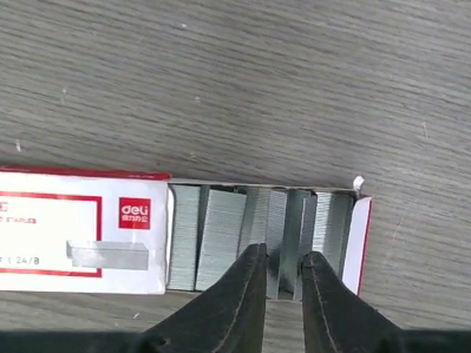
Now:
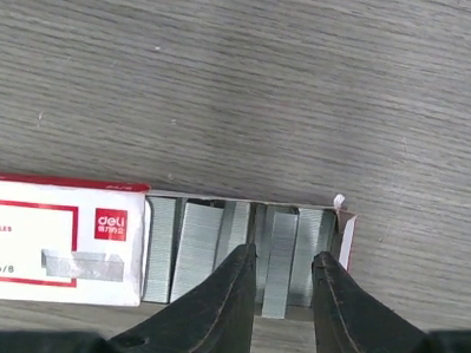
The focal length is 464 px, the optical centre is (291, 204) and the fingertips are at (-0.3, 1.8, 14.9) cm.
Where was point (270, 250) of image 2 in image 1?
[291, 234]
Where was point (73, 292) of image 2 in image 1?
[99, 282]
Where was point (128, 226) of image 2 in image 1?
[151, 214]
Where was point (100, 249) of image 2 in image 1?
[125, 238]
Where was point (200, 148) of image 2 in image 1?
[223, 126]
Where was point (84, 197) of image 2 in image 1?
[107, 187]
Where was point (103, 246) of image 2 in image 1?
[127, 235]
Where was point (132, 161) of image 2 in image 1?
[155, 137]
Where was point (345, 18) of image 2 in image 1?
[370, 1]
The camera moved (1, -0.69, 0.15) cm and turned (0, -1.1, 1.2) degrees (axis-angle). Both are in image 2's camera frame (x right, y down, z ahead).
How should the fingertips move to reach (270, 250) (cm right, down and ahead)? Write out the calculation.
In image 1: (291, 234)
Lens distortion: small
Corrected for the turn = (291, 234) rotated by (0, 1.1, -1.2) degrees = (301, 234)
Parallax in x = 301 - 270 = 31 px
Pixels from centre = 301 - 291 = 10 px
Depth = (focal length * move right - pixels from centre * move ahead) / parallax = (464 * 1 - 10 * 0.15) / 31 = (464 - 1.5) / 31 = 462.5 / 31 = 14.9 cm
Right of the camera = (x - centre x) * depth / focal length = (270 - 291) * 14.9 / 464 = -0.7 cm
Down from the camera = (y - centre y) * depth / focal length = (250 - 204) * 14.9 / 464 = 1.5 cm
From the fingertips = (right, down, depth) - fingertips = (-0.7, 1.5, 14.9) - (-0.3, 1.8, 14.9) = (-0.4, -0.3, 0.0) cm
Between the fingers? yes
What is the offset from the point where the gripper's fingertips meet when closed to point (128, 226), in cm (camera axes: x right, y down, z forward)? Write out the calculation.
In image 1: (151, 214)
Lens distortion: small
Corrected for the turn = (151, 214) rotated by (0, 1.1, -1.2) degrees = (161, 217)
Parallax in x = 161 - 128 = 33 px
Pixels from centre = 161 - 291 = -130 px
Depth = (focal length * move right - pixels from centre * move ahead) / parallax = (464 * 1 - (-130) * 0.15) / 33 = (464 - (-19.5)) / 33 = 483.5 / 33 = 14.7 cm
Right of the camera = (x - centre x) * depth / focal length = (128 - 291) * 14.7 / 464 = -5.2 cm
Down from the camera = (y - centre y) * depth / focal length = (226 - 204) * 14.7 / 464 = 0.7 cm
From the fingertips = (right, down, depth) - fingertips = (-5.2, 0.7, 14.7) - (-0.3, 1.8, 14.9) = (-4.9, -1.1, -0.2) cm
Between the fingers? maybe
